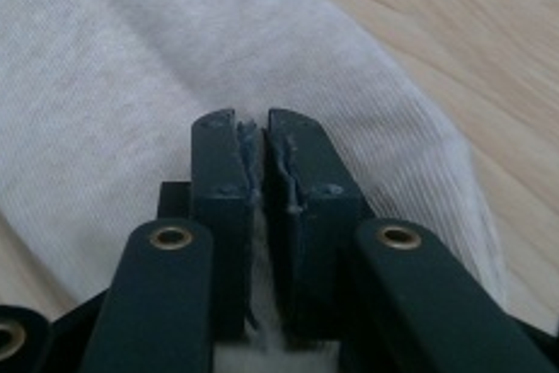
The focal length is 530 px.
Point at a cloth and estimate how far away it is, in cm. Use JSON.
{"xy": [95, 18], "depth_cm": 12.5}
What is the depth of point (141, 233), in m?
0.069
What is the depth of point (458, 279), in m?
0.061
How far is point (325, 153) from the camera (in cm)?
8.3
